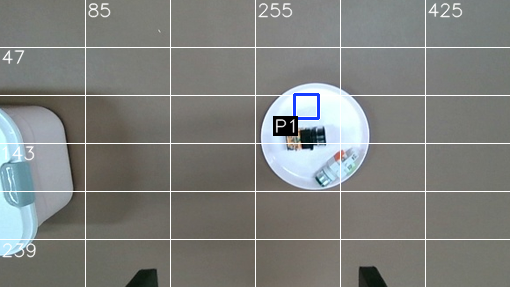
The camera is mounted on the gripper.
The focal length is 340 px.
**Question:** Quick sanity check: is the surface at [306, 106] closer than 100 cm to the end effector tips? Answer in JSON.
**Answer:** {"estimate": true}

